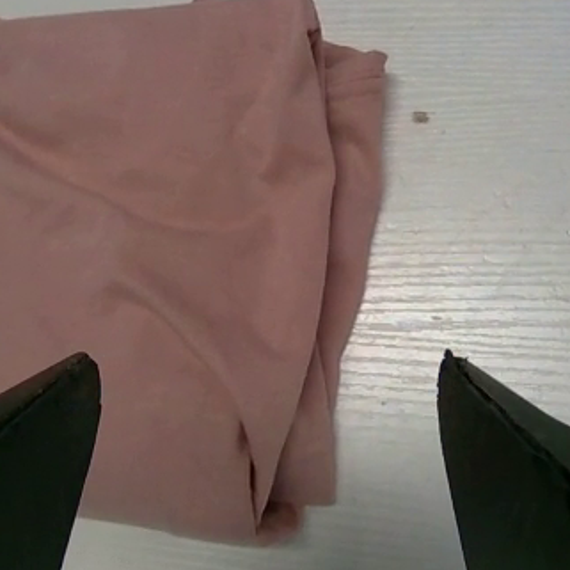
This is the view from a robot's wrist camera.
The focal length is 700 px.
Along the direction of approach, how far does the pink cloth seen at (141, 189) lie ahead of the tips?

11.5 centimeters

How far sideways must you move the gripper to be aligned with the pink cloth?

5.3 centimeters left

